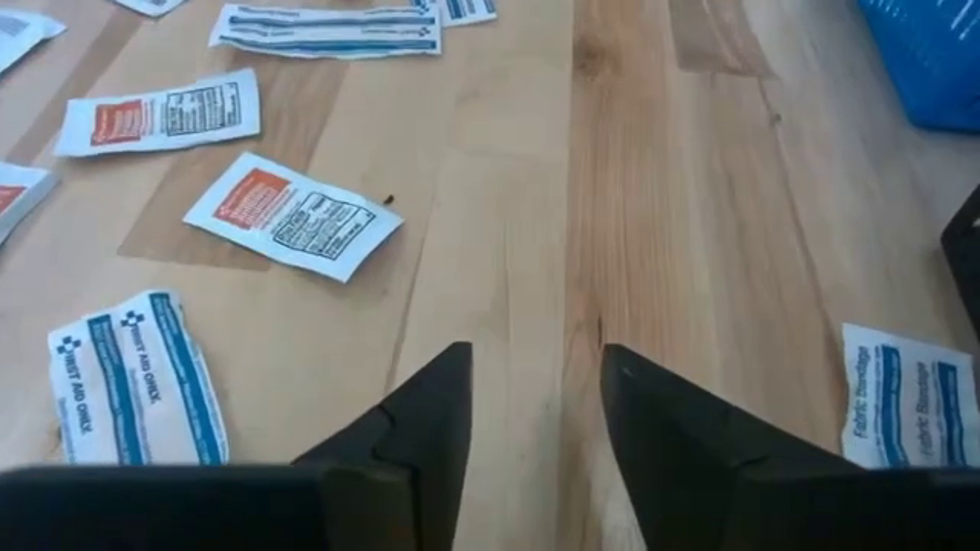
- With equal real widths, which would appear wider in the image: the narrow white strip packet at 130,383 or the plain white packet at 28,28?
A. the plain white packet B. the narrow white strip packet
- B
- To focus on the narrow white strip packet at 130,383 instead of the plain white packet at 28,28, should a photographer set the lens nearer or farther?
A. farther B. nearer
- B
